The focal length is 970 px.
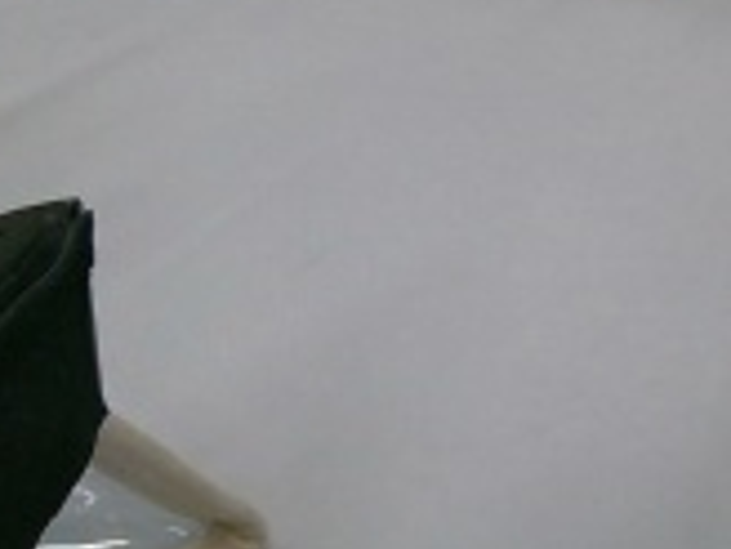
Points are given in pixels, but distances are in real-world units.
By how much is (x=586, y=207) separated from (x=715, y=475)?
83 millimetres

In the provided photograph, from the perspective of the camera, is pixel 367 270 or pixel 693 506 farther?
pixel 367 270

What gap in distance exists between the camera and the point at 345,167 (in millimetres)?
259

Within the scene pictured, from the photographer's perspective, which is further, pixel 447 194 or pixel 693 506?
pixel 447 194

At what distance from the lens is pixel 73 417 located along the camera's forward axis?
0.095 metres

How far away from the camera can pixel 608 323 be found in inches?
7.99

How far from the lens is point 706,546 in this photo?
0.524 ft

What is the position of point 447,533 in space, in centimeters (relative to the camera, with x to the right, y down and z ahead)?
(1.4, 4.5, 16.8)

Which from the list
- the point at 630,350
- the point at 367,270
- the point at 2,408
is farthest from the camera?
the point at 367,270

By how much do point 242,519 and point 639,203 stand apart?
0.125 m

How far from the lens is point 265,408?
0.643 ft

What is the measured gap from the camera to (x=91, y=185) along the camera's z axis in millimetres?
267

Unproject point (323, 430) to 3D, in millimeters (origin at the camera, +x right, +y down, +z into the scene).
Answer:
(-8, 30, 189)

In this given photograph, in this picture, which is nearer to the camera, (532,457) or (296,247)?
(532,457)

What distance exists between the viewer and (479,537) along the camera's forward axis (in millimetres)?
167

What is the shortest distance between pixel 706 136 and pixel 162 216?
144mm

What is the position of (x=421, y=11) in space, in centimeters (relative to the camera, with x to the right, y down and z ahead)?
(1.9, -9.0, 32.7)

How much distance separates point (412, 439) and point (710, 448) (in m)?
0.055

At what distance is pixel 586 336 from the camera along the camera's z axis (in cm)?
20.1

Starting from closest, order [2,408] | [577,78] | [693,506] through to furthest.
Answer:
1. [2,408]
2. [693,506]
3. [577,78]

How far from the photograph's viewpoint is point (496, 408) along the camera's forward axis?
0.189 metres

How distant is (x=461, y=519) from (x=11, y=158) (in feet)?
0.596

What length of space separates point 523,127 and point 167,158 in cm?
10.0
